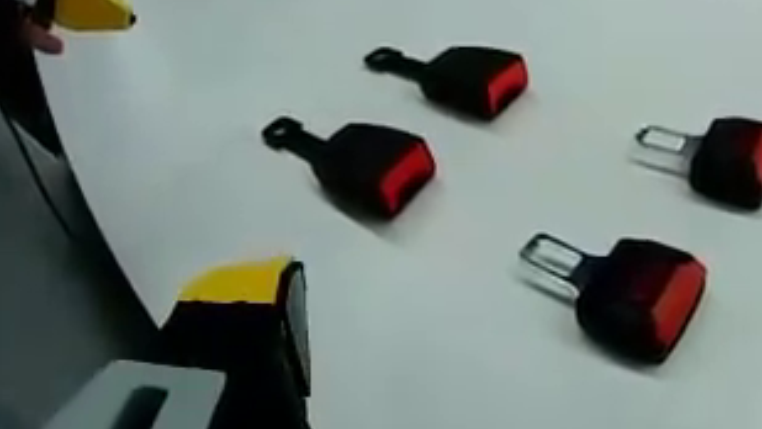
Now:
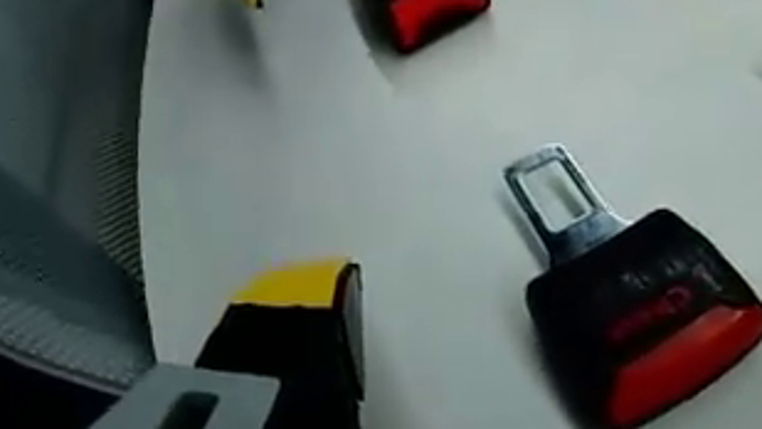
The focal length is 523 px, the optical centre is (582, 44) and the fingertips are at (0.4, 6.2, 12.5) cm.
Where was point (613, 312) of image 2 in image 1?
[630, 288]
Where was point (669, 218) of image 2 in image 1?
[629, 241]
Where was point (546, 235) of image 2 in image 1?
[564, 277]
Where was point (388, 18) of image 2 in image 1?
[374, 196]
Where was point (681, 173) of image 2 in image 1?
[613, 224]
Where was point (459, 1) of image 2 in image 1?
[419, 170]
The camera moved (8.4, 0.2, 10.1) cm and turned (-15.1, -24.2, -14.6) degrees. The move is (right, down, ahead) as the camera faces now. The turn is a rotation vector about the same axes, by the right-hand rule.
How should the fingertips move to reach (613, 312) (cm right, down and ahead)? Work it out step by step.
Same point in image 1: (630, 288)
Lens distortion: noticeable, but triangulation still works here
Corrected for the turn = (630, 288) rotated by (15.1, 24.2, 14.6) degrees = (808, 185)
Parallax in x = 808 - 613 = 195 px
Pixels from centre = 808 - 582 = 226 px
Depth = (focal length × move right - pixels from centre × move ahead) / parallax = (523 × 8.4 - 226 × 10.1) / 195 = (4393.2 - 2282.6) / 195 = 2110.6 / 195 = 10.8 cm
Right of the camera ≈ 0.7 cm
Down from the camera ≈ 6.1 cm
Offset = (right, down, depth) - fingertips = (0.7, 6.1, 10.8) - (0.4, 6.2, 12.5) = (0.3, -0.1, -1.7) cm
If I closed now, would that point be between the fingertips? yes
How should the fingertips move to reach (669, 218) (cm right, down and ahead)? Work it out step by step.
Same point in image 1: (629, 241)
Lens distortion: small
Corrected for the turn = (629, 241) rotated by (15.1, 24.2, 14.6) degrees = (823, 143)
Parallax in x = 823 - 669 = 154 px
Pixels from centre = 823 - 582 = 241 px
Depth = (focal length × move right - pixels from centre × move ahead) / parallax = (523 × 8.4 - 241 × 10.1) / 154 = (4393.2 - 2434.1) / 154 = 1959.1 / 154 = 12.7 cm
Right of the camera ≈ 2.2 cm
Down from the camera ≈ 4.4 cm
Offset = (right, down, depth) - fingertips = (2.2, 4.4, 12.7) - (0.4, 6.2, 12.5) = (1.8, -1.8, 0.2) cm
If I closed now, would that point be between the fingertips? maybe
